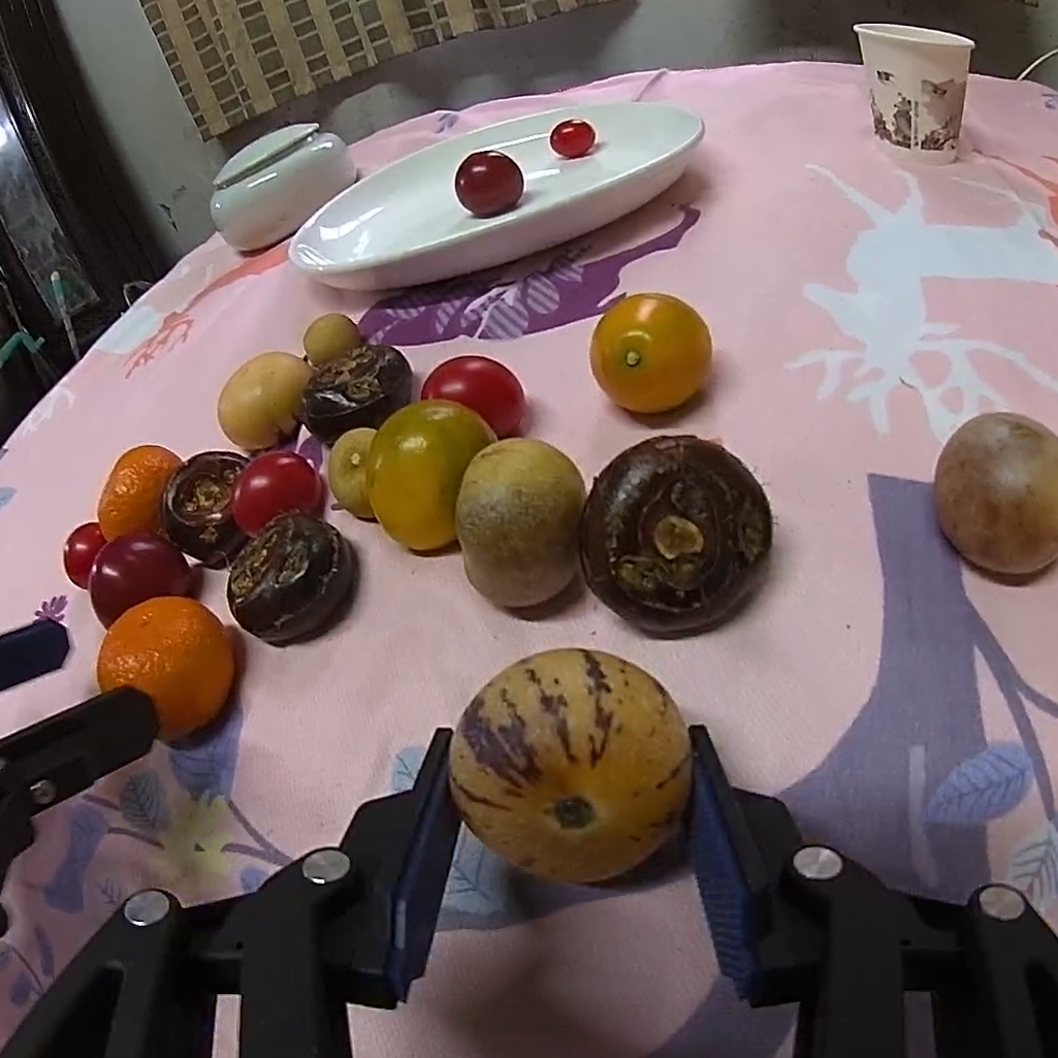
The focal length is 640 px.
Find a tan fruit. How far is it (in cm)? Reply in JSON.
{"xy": [522, 494], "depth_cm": 13.8}
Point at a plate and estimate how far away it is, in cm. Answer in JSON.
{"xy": [396, 229], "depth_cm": 35.6}
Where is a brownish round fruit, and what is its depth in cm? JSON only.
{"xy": [1004, 480], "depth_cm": 11.8}
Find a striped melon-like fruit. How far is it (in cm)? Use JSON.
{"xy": [569, 750], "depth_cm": 9.4}
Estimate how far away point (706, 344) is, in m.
0.178
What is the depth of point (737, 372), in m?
0.196
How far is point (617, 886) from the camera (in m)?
0.117
